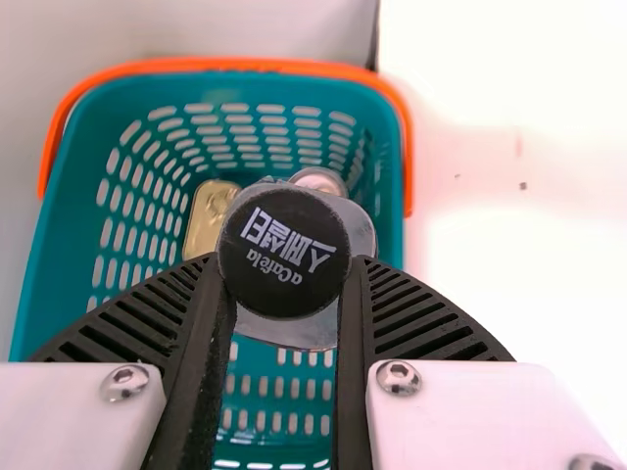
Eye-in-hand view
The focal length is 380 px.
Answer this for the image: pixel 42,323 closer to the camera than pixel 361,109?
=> yes
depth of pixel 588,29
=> The camera is separated from pixel 588,29 by 35.9 cm.
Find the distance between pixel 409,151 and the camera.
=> As far as I can tell, pixel 409,151 is 27.2 cm from the camera.
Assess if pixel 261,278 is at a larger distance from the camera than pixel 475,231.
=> no
